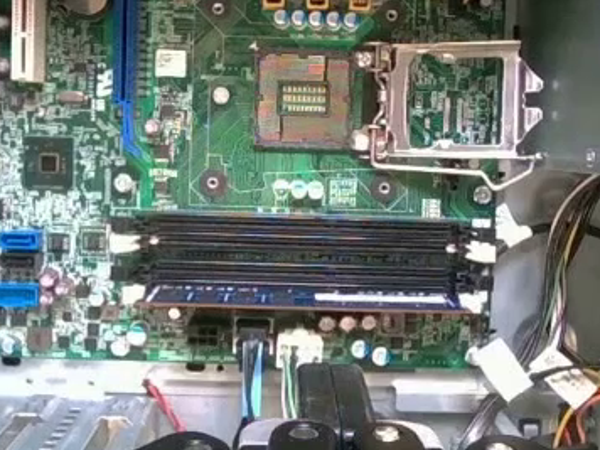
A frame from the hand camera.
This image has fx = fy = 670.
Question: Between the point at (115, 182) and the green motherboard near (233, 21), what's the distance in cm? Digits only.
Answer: 8.7

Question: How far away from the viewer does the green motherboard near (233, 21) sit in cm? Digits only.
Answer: 28.3

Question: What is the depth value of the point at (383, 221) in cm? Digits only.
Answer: 29.0

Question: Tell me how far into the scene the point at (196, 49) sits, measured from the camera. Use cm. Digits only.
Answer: 28.4

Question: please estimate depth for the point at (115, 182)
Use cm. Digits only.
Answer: 28.7

